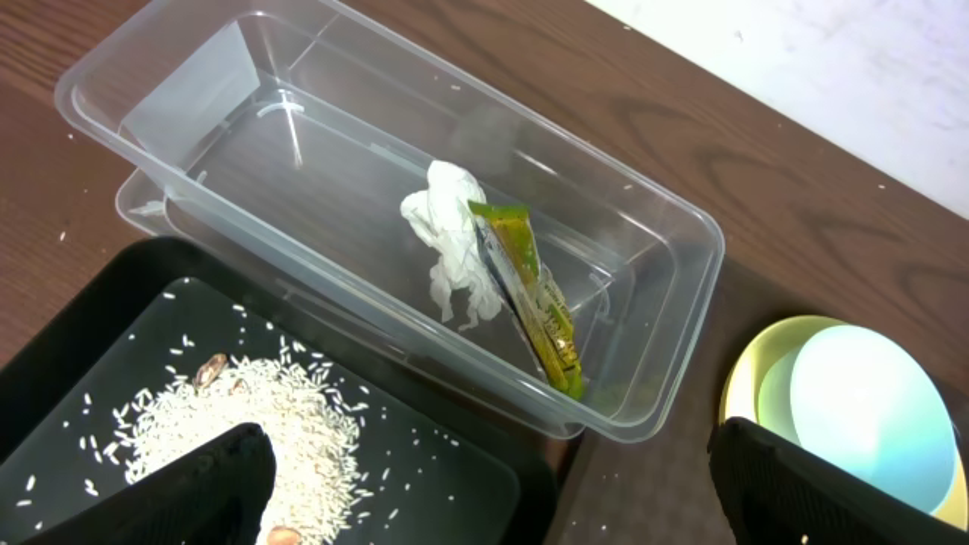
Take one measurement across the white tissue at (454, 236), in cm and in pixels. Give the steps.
Real span ≈ 10.6 cm
Edge pixels: (429, 165), (485, 320)
Apparent span = √((485 − 429)² + (320 − 165)²) = 165 px
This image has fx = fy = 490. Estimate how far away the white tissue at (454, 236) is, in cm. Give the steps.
Distance from the camera = focal length × real span / apparent span = 490 × 10.6 / 165 = 31.5 cm
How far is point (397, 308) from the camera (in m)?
0.224
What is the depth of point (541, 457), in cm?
29.5
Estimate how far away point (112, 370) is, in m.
0.275
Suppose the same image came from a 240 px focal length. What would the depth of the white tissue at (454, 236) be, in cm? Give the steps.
Distance from the camera = focal length × real span / apparent span = 240 × 10.6 / 165 = 15.4 cm
